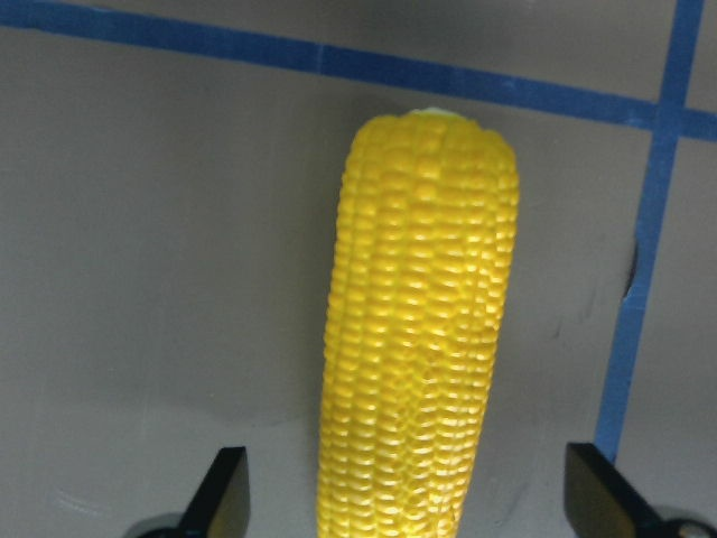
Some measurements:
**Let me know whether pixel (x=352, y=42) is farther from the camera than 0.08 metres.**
Yes

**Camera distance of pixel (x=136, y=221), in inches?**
6.6 inches, roughly.

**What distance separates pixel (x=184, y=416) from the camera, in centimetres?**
That's 17.6 centimetres.

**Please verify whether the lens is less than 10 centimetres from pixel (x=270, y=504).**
No

